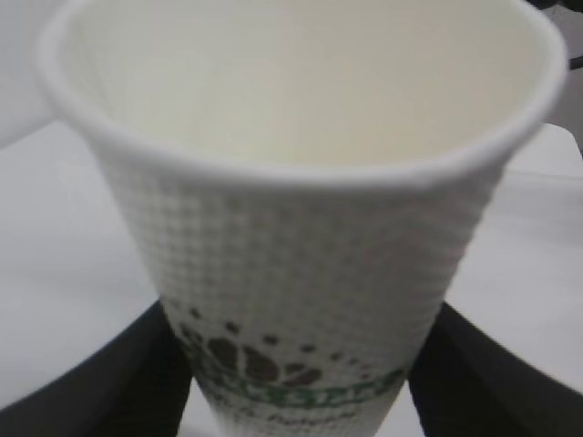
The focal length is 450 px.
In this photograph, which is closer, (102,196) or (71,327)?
(71,327)

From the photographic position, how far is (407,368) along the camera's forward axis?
9.5 centimetres

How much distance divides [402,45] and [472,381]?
0.211 feet

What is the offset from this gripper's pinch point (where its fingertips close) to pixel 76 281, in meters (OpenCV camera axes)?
(-0.160, 0.026, 0.210)

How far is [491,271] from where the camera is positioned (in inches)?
13.55

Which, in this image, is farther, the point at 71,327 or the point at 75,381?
the point at 71,327

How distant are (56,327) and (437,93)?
0.29 meters

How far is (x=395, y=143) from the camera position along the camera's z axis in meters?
0.10

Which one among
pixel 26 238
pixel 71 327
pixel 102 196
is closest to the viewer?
pixel 71 327

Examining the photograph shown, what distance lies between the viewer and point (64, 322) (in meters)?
0.30

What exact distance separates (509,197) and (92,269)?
0.37m

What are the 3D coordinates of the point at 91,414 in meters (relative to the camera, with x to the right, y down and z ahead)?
(-0.029, 0.031, 0.066)

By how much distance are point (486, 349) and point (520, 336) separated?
241mm

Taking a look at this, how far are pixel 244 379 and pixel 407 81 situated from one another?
0.219 feet

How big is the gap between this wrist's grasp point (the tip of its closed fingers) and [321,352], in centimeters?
5.1

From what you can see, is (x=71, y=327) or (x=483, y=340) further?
(x=71, y=327)

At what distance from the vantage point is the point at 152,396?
0.293ft

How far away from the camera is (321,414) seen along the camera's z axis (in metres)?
0.09

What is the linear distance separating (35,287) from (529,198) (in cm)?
42.8

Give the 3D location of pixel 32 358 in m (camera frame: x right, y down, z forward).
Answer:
(-0.158, 0.094, 0.275)

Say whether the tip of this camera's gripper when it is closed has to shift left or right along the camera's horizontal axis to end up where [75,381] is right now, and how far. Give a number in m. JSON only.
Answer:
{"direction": "left", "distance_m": 0.039}

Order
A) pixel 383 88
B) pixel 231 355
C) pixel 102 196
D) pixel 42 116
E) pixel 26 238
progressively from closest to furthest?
pixel 231 355 → pixel 383 88 → pixel 26 238 → pixel 102 196 → pixel 42 116

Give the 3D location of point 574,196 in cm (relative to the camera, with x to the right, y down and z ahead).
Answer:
(26.7, -0.7, 42.8)

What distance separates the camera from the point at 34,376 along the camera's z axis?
0.27 metres

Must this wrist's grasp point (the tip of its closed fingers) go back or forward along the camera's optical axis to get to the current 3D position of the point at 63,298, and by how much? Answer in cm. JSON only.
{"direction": "forward", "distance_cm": 19.6}

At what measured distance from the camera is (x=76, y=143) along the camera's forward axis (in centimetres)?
51.6

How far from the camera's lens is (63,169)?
18.40 inches
